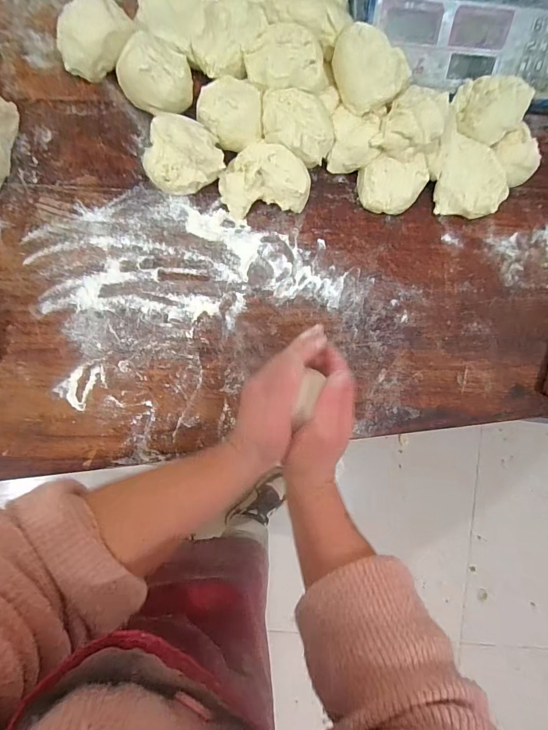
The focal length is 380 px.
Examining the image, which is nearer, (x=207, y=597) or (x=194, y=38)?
(x=194, y=38)

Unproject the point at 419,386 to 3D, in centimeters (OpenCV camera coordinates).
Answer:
(17.0, 2.6, 43.7)

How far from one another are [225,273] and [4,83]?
28.5cm

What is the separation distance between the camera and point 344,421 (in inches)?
13.16

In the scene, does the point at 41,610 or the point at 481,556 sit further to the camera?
the point at 481,556

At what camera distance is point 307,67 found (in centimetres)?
38.3

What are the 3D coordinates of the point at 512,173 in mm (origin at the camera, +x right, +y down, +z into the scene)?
(278, -223, 446)

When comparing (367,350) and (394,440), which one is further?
(394,440)

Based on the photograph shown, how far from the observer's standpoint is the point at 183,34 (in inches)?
16.03

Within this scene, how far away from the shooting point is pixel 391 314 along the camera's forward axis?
17.42 inches

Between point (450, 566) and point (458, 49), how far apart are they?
1361 mm

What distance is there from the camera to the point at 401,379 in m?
0.435

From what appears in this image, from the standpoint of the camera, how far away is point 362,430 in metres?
0.421

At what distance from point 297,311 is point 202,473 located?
0.667 ft

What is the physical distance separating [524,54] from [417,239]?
0.229 meters

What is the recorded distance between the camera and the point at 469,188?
440mm

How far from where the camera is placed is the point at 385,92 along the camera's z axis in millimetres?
400

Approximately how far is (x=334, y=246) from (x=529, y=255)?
256 millimetres

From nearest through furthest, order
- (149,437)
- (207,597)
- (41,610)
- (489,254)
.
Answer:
(41,610), (149,437), (489,254), (207,597)

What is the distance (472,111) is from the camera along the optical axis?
0.427 meters

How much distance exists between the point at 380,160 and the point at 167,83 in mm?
233

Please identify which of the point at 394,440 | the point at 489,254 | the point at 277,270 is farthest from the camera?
the point at 394,440

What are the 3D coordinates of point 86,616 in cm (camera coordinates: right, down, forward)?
(-12.4, 16.6, 24.1)
